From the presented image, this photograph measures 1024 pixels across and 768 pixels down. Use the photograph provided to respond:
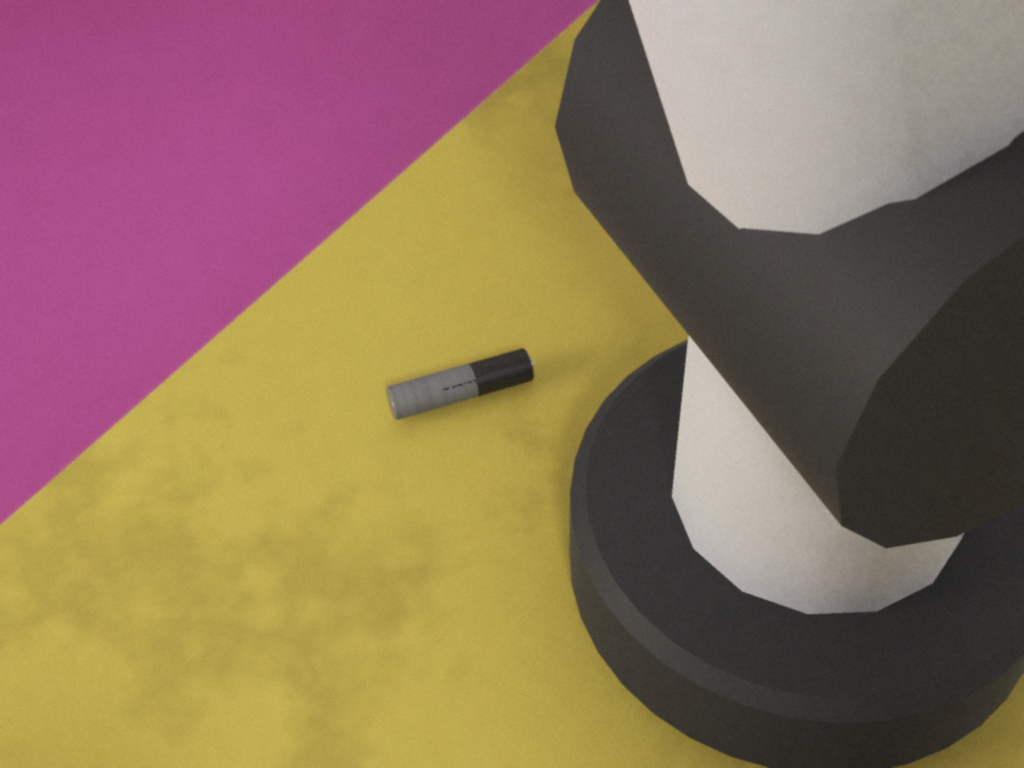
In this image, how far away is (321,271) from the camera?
480 mm

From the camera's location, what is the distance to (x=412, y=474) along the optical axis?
0.425 metres

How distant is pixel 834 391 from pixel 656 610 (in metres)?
0.118

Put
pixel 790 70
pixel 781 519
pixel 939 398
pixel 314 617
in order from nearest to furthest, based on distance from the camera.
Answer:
pixel 790 70 → pixel 939 398 → pixel 781 519 → pixel 314 617

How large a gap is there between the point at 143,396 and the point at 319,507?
1.081 m

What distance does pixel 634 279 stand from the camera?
18.66 inches

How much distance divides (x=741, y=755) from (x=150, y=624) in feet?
0.526

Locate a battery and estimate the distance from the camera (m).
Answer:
(460, 383), 0.434 m

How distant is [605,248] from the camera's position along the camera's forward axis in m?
0.484

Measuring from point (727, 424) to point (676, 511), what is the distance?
57 millimetres

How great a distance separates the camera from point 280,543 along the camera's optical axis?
410 mm

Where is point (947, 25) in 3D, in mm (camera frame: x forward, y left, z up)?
(211, -63, 52)

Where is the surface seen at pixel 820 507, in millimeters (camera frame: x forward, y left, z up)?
(319, -68, -27)

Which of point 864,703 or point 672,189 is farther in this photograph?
point 864,703

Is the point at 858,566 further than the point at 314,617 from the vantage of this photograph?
No

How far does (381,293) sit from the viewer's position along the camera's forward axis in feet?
1.550

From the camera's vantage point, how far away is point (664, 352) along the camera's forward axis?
0.409 metres

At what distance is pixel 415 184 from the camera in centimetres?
50.6
